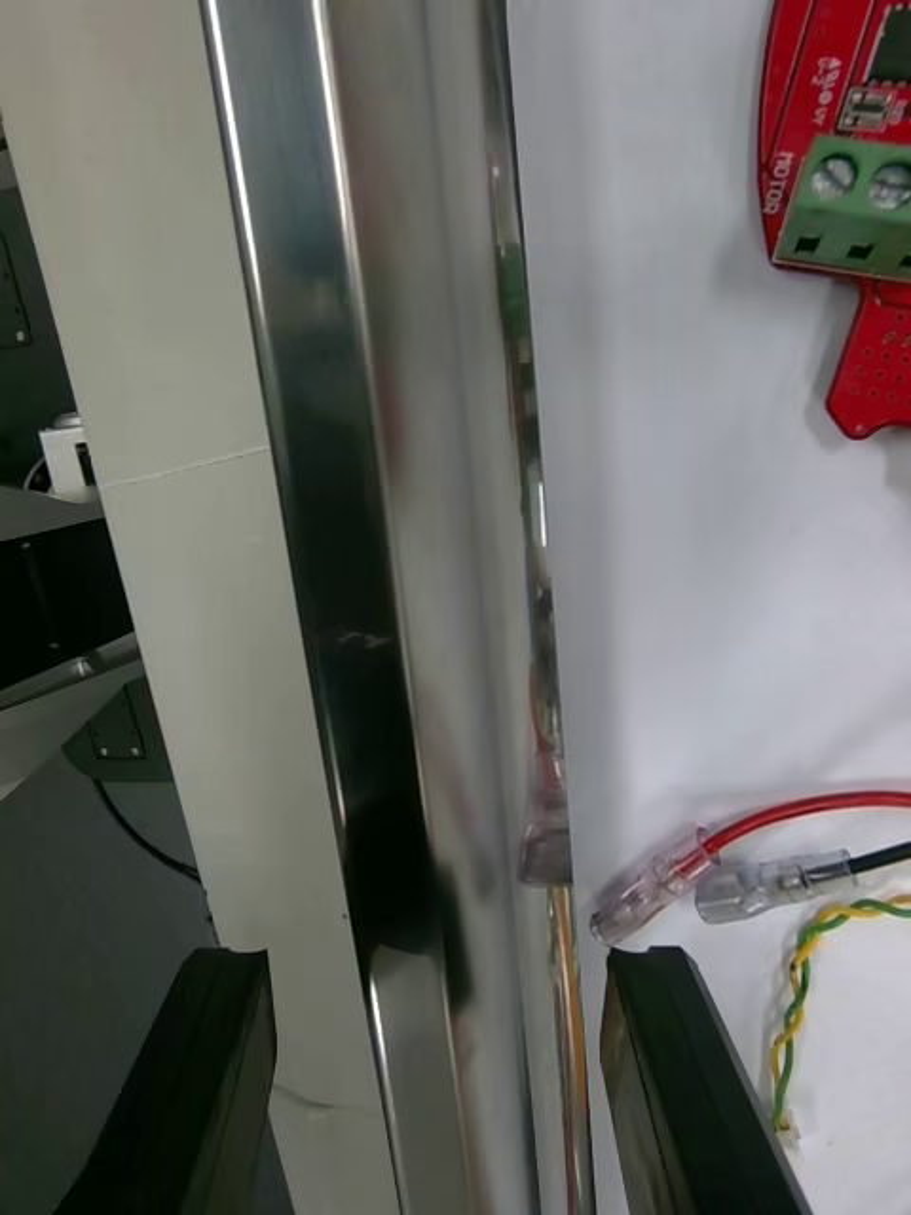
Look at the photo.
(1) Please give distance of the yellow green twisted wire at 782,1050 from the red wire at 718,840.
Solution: Approx. 4.3 cm
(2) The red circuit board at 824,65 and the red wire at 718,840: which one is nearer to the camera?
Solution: The red circuit board
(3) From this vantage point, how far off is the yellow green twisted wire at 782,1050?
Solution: Approx. 12.0 cm
